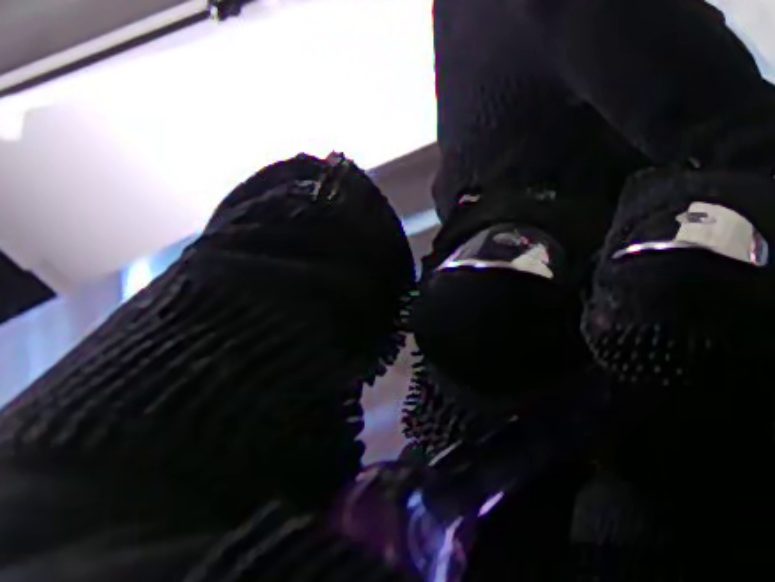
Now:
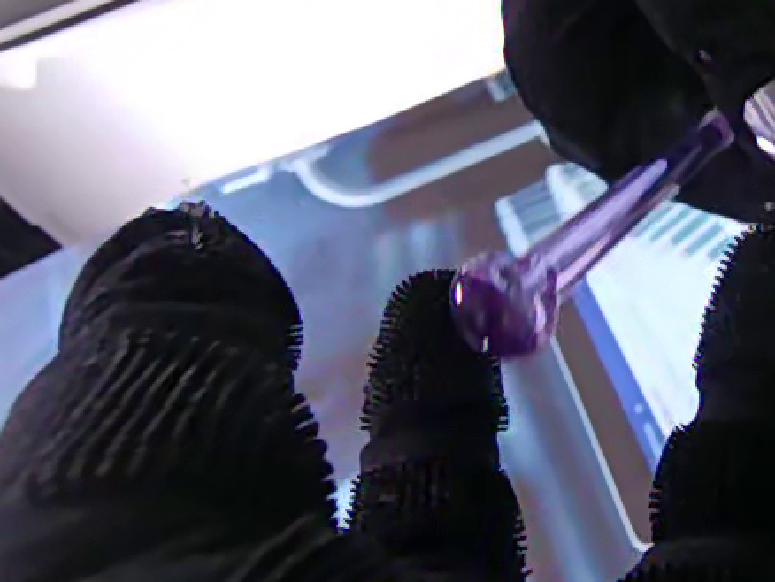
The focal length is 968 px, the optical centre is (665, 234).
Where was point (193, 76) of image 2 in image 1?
[185, 122]
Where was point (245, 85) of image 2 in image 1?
[236, 130]
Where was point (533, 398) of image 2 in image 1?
hidden
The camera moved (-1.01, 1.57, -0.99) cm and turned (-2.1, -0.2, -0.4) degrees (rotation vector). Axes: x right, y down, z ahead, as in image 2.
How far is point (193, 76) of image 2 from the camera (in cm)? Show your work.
Same point in image 1: (185, 122)
Lens distortion: small
Without the rotation = (185, 122) rotated by (2.1, 0.2, 0.4) degrees = (188, 83)
Shift in y = 83 - 76 = 7 px, too small to triangulate
Depth ≈ 242.0 cm
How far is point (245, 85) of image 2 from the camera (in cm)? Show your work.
Same point in image 1: (236, 130)
Lens distortion: small
Without the rotation = (236, 130) rotated by (2.1, 0.2, 0.4) degrees = (239, 91)
Shift in x = 239 - 245 = -6 px, too small to triangulate
Depth ≈ 242.8 cm
